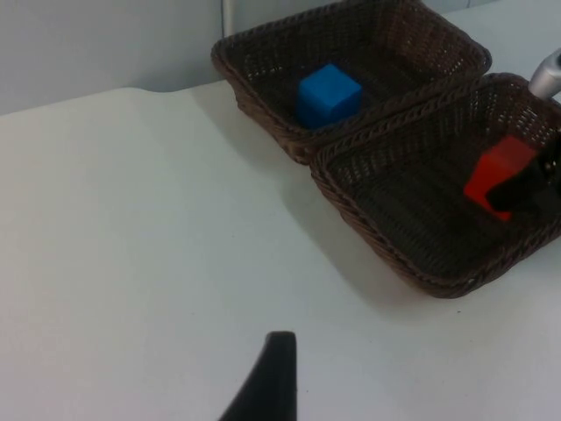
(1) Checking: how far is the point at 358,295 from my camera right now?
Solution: 49.6 cm
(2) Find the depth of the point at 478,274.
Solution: 43.9 cm
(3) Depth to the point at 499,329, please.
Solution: 48.1 cm
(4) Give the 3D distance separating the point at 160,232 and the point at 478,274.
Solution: 29.5 cm
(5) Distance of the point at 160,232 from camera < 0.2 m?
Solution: no
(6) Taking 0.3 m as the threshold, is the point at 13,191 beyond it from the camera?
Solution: yes
